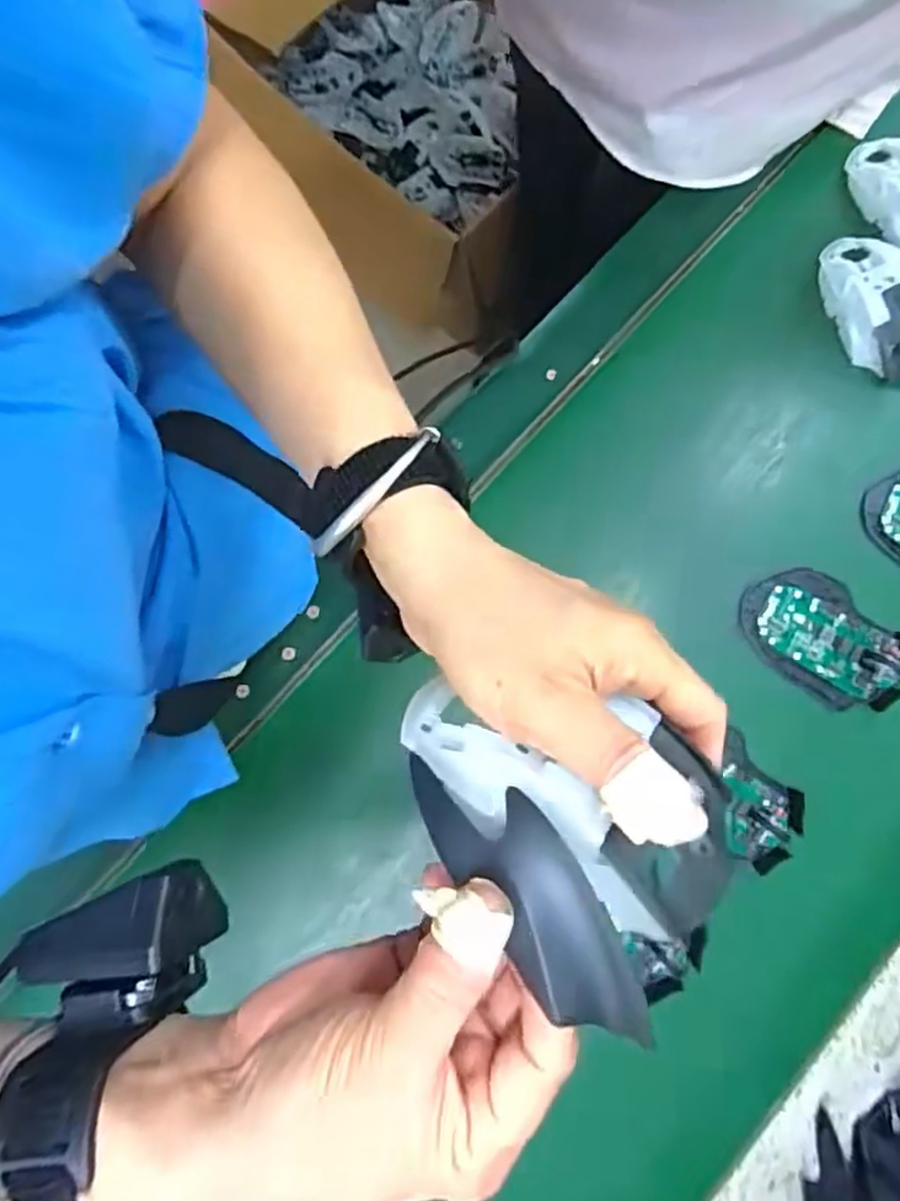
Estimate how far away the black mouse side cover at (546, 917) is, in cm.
22.5
